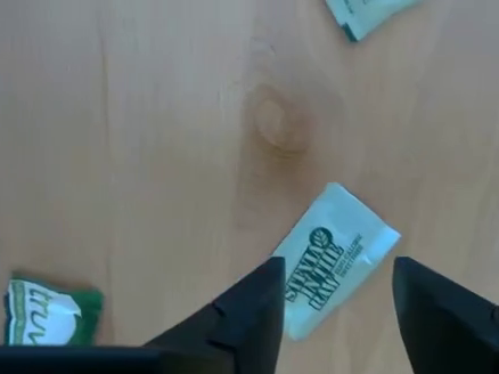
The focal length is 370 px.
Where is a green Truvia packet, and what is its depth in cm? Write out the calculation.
Position in the image: (54, 315)
Endpoints: (6, 309), (101, 309)
Span in the image = 101 - 6 = 95 px
Real span ≈ 3.9 cm
Distance from the camera = focal length * real span / span in the image = 370 * 3.9 / 95 = 15.2 cm
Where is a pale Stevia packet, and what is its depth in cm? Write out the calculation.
Position in the image: (340, 241)
Endpoints: (286, 237), (352, 291)
Span in the image = sqrt((352 - 286)^2 + (291 - 237)^2) = 85 px
Real span ≈ 3.6 cm
Distance from the camera = focal length * real span / span in the image = 370 * 3.6 / 85 = 15.7 cm
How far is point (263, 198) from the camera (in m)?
0.14
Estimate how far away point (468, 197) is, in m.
0.14
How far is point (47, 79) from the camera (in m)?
0.13
